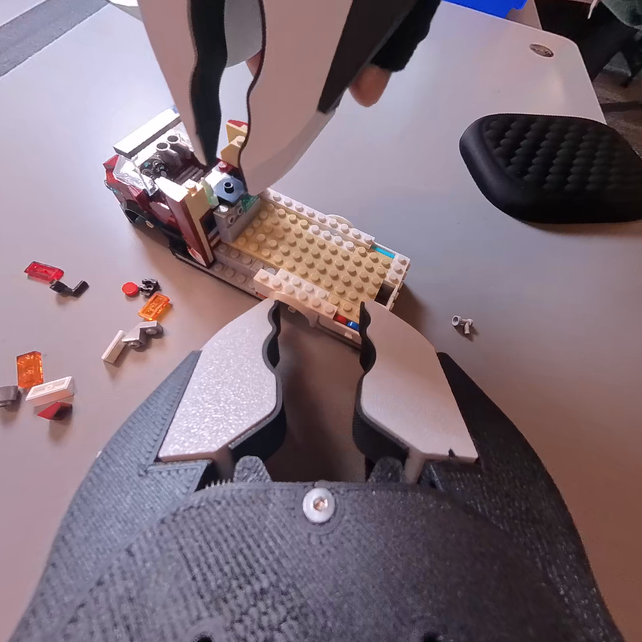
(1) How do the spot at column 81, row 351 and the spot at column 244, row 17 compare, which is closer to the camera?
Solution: The spot at column 244, row 17
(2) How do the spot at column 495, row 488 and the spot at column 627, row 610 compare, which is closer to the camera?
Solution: The spot at column 495, row 488
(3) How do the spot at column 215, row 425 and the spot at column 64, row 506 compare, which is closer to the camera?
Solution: The spot at column 215, row 425
